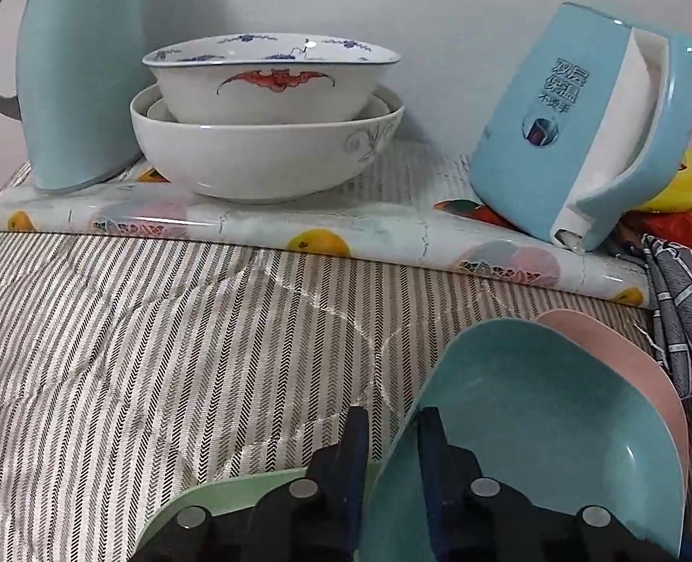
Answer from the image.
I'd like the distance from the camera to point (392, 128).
Approximately 220 millimeters
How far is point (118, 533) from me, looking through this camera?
Approximately 110 millimeters
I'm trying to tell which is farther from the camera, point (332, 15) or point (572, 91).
Point (332, 15)
